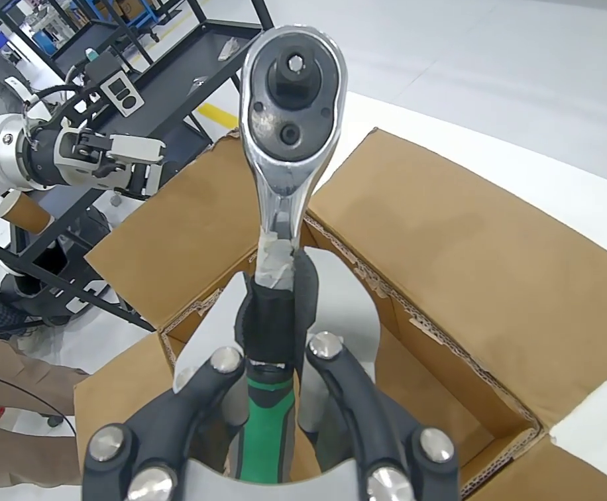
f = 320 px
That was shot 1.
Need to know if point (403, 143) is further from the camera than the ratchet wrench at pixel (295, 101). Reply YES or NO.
YES

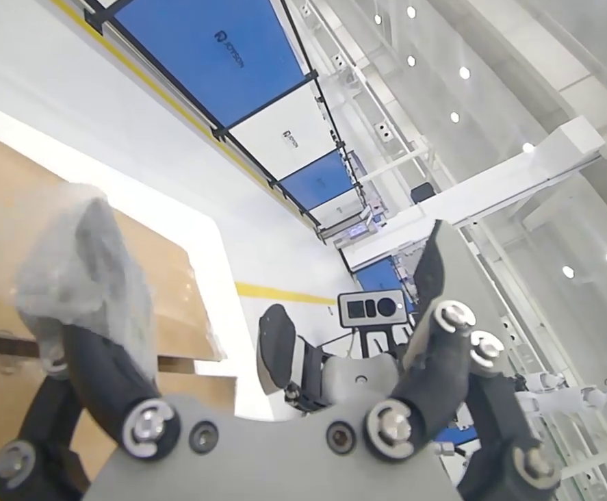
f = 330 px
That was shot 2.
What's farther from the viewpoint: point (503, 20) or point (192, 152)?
Point (503, 20) sits farther back.

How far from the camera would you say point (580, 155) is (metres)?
Roughly 4.391 meters.

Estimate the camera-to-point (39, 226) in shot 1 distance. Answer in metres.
0.621 meters from the camera.

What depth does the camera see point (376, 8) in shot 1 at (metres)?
That's 2.029 meters.

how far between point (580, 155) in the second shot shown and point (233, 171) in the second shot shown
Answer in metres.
Around 4.604 meters, point to point.

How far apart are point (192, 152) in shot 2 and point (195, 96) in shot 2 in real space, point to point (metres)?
It comes to 0.551 meters.

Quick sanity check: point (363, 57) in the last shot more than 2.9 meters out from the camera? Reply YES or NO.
YES

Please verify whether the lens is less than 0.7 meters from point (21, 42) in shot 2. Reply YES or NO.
NO

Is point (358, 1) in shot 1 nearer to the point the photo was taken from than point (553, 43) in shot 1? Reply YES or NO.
NO

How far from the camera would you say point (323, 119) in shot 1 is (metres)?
Around 0.103 meters.

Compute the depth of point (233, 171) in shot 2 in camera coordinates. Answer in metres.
I'd say 3.176 meters.

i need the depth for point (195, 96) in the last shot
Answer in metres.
2.570 meters from the camera.

